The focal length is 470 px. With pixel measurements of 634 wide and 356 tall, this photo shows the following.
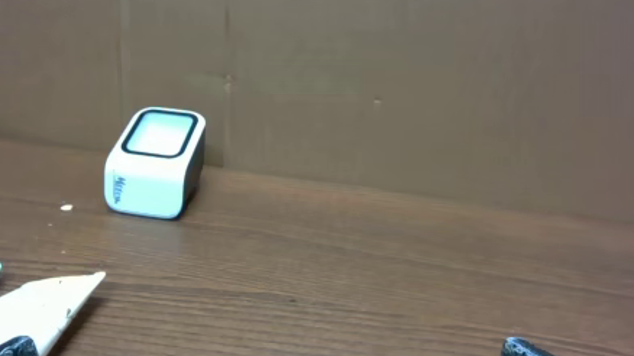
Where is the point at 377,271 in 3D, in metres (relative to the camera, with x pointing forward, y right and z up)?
(0.462, 0.057, -0.091)

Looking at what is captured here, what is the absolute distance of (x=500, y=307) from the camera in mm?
434

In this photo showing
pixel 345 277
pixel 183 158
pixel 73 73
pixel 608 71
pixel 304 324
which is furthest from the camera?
pixel 73 73

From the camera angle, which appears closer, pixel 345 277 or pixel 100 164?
pixel 345 277

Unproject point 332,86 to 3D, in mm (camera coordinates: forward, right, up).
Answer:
(604, 18, 116)

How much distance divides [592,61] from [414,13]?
0.208 metres

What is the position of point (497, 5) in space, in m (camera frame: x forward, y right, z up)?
(0.558, 0.201, 0.195)

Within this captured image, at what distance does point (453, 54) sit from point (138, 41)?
0.398 metres

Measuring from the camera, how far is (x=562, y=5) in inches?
21.82

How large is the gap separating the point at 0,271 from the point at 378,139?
450 mm

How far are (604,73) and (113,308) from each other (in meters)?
0.582

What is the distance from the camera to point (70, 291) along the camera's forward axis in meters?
0.331

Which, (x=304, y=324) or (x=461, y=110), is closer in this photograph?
(x=304, y=324)

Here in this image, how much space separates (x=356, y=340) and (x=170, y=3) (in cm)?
46.2

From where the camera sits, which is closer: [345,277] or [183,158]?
[345,277]

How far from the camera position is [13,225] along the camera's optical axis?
452 millimetres

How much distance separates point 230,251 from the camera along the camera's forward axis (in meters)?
0.463

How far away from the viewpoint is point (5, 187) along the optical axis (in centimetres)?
52.1

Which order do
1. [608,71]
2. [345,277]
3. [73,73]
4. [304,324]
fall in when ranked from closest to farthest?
1. [304,324]
2. [345,277]
3. [608,71]
4. [73,73]

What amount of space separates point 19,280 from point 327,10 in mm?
440

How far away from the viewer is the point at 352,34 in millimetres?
580

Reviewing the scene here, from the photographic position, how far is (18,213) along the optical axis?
1.553ft

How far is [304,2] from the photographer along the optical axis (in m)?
0.570
